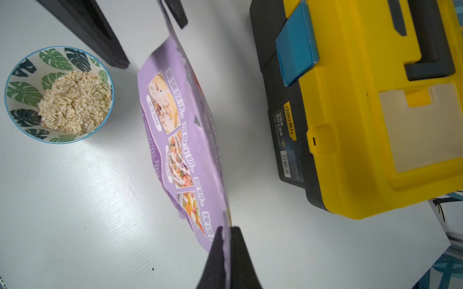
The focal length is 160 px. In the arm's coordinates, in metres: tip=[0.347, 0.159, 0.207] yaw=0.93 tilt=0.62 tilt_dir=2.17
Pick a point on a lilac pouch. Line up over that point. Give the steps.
Lilac pouch: pixel (177, 116)
Spot straight below the gripper: (203, 187)
Error right in the image ~ -0.033 m
Error up in the image ~ 0.069 m
Image right, in the arm's axes = (cos(yaw), sin(yaw)) = (cos(0.93), sin(0.93)) = (0.598, 0.802)
Image up, in the arm's axes = (-sin(yaw), cos(yaw)) = (-0.802, 0.598)
Move = error right * image right + error up * image up = -0.033 * (0.598, 0.802) + 0.069 * (-0.802, 0.598) = (-0.075, 0.015) m
Target = tip + move = (0.347, 0.159) + (-0.075, 0.015) = (0.272, 0.174) m
Length of the move = sqrt((-0.075)**2 + 0.015**2) = 0.076 m
Lined up before moving (within 0.02 m)? 0.076 >= 0.02, so no
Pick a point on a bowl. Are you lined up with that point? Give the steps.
Bowl: pixel (50, 62)
Spot straight below the gripper: (203, 187)
Error right in the image ~ -0.217 m
Error up in the image ~ 0.167 m
Image right, in the arm's axes = (cos(yaw), sin(yaw)) = (cos(0.93), sin(0.93)) = (0.598, 0.802)
Image up, in the arm's axes = (-sin(yaw), cos(yaw)) = (-0.802, 0.598)
Move = error right * image right + error up * image up = -0.217 * (0.598, 0.802) + 0.167 * (-0.802, 0.598) = (-0.264, -0.074) m
Target = tip + move = (0.347, 0.159) + (-0.264, -0.074) = (0.083, 0.085) m
Length of the move = sqrt((-0.264)**2 + (-0.074)**2) = 0.274 m
Lined up (within 0.02 m)? 0.274 >= 0.02, so no
